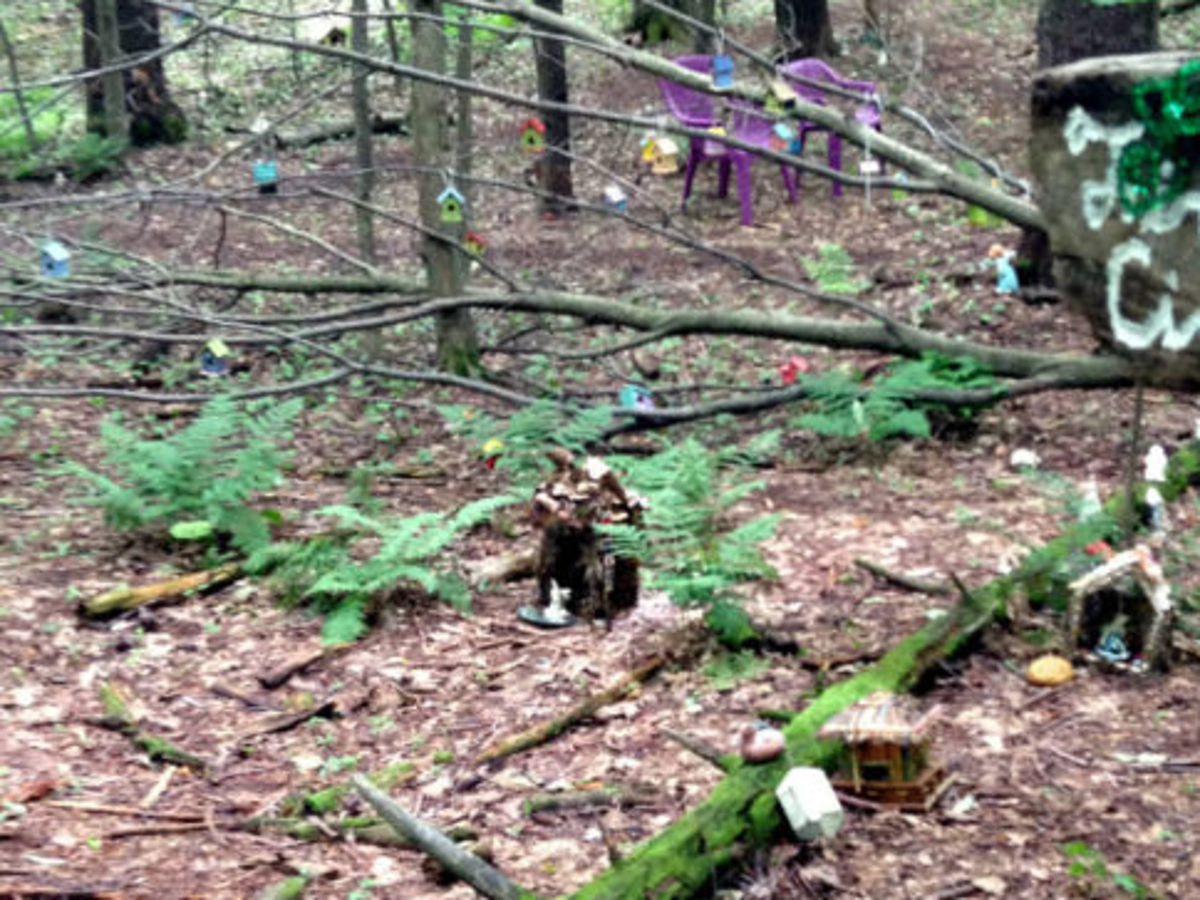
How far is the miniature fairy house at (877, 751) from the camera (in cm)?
450.8
